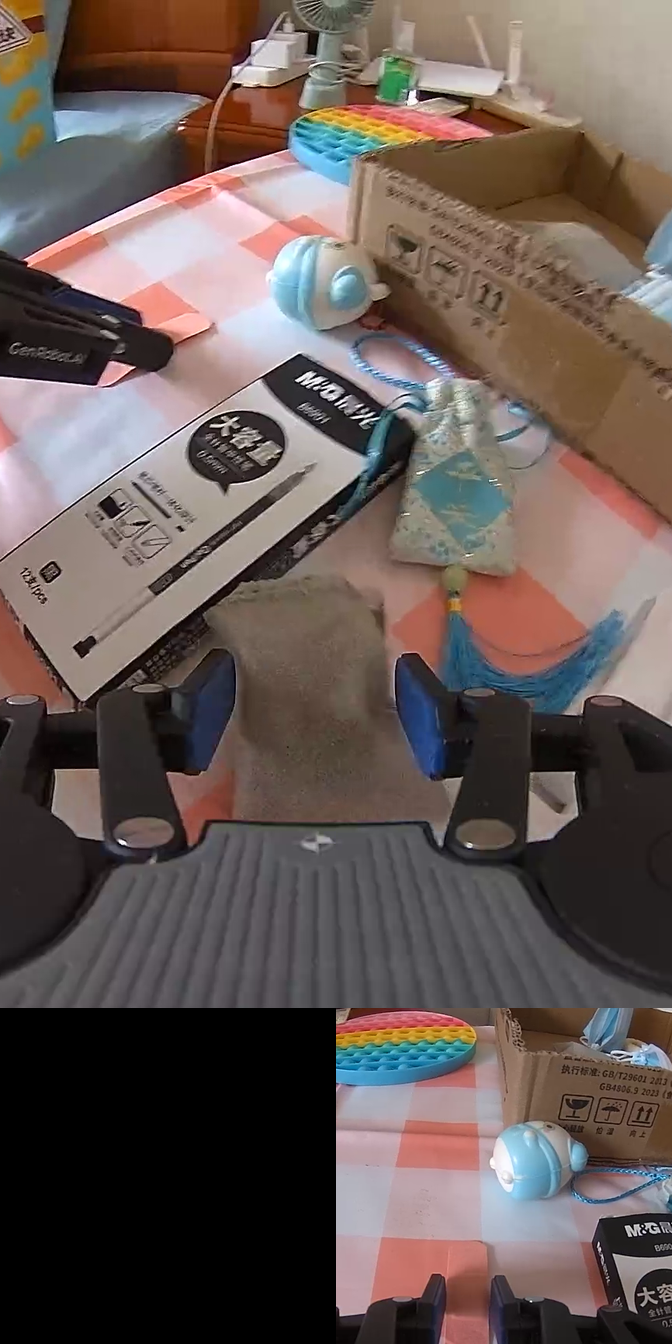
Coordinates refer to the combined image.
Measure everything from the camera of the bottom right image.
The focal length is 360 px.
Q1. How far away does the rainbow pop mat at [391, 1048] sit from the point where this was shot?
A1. ~33.9 cm

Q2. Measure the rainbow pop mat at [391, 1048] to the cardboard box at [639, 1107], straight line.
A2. ~25.1 cm

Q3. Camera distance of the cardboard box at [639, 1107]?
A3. ~22.0 cm

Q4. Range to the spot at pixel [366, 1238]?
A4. ~18.1 cm

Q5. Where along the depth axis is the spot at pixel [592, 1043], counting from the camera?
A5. ~38.0 cm

